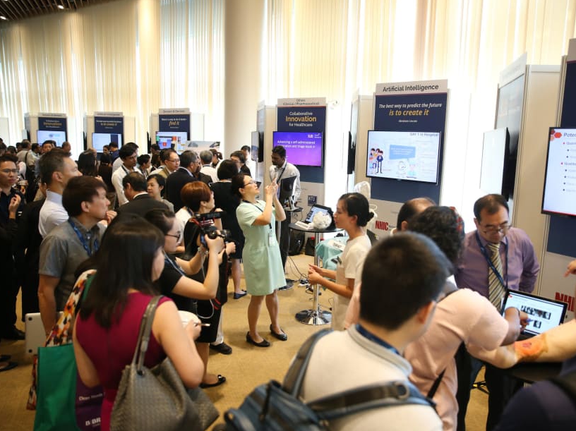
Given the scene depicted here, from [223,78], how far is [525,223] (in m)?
8.33

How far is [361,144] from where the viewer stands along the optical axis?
527 cm

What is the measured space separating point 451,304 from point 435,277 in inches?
15.6

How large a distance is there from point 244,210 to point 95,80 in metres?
11.4

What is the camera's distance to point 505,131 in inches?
135

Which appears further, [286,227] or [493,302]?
[286,227]

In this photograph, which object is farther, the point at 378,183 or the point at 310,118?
the point at 310,118

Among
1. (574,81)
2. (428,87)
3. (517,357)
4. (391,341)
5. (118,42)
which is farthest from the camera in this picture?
(118,42)

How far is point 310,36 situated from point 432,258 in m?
7.60

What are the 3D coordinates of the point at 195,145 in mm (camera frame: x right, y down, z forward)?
(-1926, -1450, 8964)

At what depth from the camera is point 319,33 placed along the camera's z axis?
7625mm

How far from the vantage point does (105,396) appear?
1.43 metres

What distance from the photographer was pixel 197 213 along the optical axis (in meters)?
3.00

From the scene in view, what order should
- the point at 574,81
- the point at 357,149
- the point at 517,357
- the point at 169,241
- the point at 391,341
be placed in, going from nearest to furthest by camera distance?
the point at 391,341 → the point at 517,357 → the point at 169,241 → the point at 574,81 → the point at 357,149

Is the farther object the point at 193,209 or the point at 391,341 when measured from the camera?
the point at 193,209

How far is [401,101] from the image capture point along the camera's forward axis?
15.3 ft

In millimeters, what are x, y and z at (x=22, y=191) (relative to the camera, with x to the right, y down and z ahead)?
(-2780, -252, 4532)

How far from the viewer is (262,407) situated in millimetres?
850

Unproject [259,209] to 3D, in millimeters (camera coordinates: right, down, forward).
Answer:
(-230, -51, 3477)

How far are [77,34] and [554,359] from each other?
575 inches

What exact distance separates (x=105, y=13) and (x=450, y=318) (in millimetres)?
13546

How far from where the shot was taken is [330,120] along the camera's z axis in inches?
262

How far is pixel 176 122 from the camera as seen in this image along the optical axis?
32.5 ft
